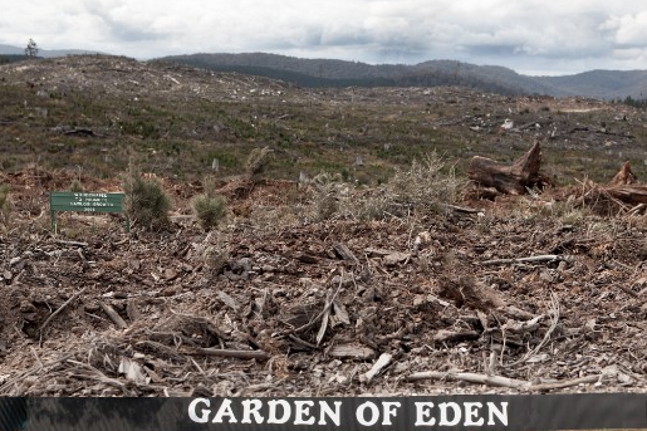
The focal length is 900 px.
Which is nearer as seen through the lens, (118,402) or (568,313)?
(118,402)

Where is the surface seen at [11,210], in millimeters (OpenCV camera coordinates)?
(-10800, -166, 31853)

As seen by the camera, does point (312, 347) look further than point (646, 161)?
No

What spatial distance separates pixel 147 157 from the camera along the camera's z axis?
50.9 metres

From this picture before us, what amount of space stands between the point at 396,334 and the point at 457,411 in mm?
4085

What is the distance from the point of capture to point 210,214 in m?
30.5

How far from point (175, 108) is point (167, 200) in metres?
47.8

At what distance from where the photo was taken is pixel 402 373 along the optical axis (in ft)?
70.7

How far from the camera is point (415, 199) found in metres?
31.7

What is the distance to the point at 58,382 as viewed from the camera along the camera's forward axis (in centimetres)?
2057

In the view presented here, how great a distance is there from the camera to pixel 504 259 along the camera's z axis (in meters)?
28.1

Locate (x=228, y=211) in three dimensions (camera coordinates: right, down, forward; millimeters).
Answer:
(-3414, -131, 32502)

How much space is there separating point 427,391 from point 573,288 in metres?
7.55

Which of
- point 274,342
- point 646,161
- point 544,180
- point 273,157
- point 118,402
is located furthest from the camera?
point 646,161

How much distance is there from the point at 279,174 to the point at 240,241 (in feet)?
68.4

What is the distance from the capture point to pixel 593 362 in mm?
22099

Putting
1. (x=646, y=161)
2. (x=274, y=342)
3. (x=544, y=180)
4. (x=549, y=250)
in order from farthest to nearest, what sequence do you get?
(x=646, y=161), (x=544, y=180), (x=549, y=250), (x=274, y=342)

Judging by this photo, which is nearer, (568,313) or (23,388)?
(23,388)

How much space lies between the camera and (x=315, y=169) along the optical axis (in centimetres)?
5103

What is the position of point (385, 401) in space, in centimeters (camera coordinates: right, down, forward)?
(130, 393, 1892)

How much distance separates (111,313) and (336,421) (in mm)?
7992

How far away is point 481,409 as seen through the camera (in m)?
19.1

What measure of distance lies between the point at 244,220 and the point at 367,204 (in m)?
4.60
